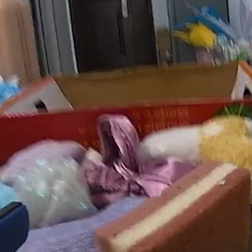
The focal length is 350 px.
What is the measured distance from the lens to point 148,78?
57.9 centimetres

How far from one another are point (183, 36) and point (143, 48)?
200.4 centimetres

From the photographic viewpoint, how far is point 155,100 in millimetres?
585

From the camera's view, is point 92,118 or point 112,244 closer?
point 112,244

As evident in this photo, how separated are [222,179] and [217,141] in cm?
11.0

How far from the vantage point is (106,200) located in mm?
290

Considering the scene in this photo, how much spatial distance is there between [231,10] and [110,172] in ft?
9.30

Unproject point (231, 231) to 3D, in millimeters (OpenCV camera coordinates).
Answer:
(61, 62, 193)

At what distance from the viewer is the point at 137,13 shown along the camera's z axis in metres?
4.70

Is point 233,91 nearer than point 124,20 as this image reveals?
Yes

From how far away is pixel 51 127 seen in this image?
0.39m

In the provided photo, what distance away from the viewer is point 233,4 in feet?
8.91

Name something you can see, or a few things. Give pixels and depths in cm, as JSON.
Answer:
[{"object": "brown sponge", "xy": [180, 236], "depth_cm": 15.9}]

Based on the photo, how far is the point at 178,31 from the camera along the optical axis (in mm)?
2958

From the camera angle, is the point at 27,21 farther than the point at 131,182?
Yes

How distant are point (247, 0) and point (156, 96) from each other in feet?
6.57

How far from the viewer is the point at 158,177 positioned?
0.27 metres

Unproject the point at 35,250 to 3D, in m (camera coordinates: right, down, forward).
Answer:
(-0.055, 0.075, 0.199)
